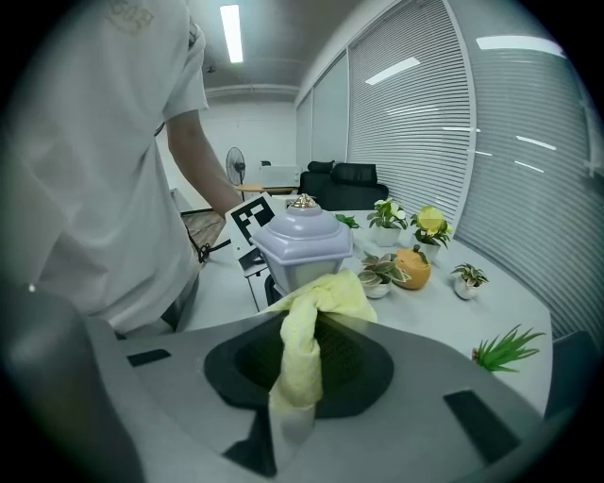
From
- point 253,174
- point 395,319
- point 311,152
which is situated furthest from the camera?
point 253,174

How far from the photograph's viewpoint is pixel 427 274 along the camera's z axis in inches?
9.23

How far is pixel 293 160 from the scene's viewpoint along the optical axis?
3.158m

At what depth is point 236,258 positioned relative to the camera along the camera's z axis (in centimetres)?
17.4

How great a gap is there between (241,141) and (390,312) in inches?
146.03

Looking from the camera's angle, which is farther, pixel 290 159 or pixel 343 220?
pixel 290 159

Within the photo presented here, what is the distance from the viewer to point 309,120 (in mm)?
2044

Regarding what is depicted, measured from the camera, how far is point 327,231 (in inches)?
3.48

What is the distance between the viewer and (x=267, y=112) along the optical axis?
252.2 cm

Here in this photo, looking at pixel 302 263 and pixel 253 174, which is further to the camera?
pixel 253 174

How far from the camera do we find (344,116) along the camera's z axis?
116.9 cm

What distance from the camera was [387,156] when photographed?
835 mm

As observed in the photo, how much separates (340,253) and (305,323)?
5.0 centimetres

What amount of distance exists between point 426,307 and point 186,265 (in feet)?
1.562

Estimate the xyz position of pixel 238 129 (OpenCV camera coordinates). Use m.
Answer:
(-1.374, -2.465, 2.542)

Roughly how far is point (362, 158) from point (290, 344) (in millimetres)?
1397

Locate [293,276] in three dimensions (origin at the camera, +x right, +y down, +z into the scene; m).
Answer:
(-0.005, 0.028, 0.106)
